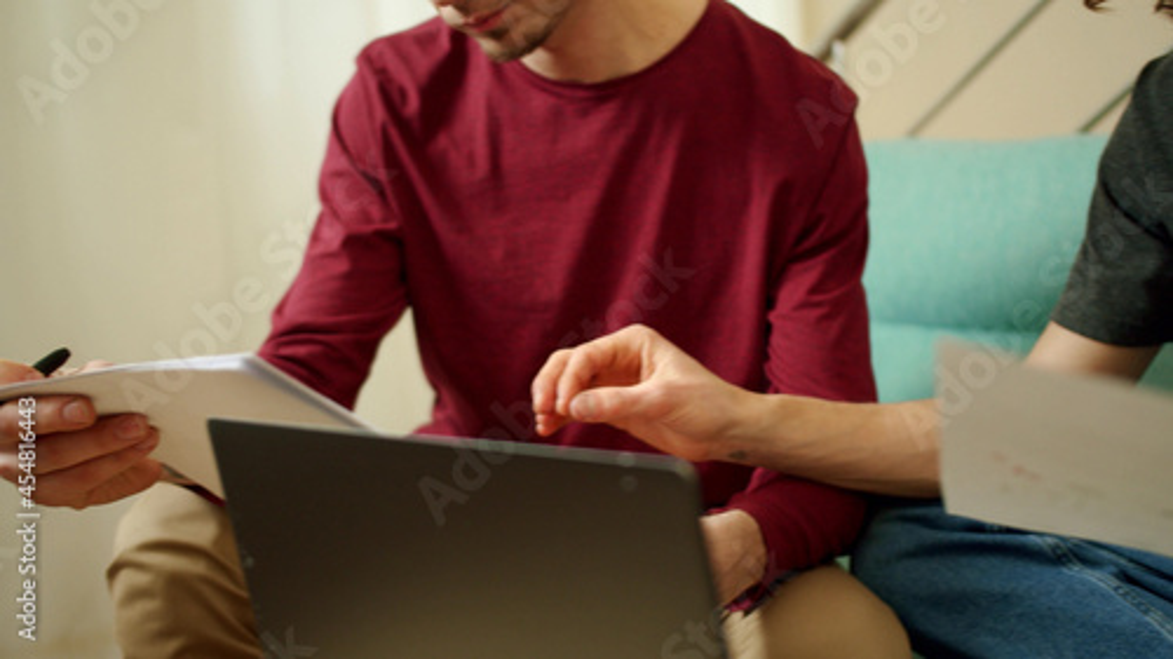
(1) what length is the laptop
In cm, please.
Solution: 29.1 centimeters
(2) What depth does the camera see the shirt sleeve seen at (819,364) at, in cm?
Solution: 120.2 centimeters
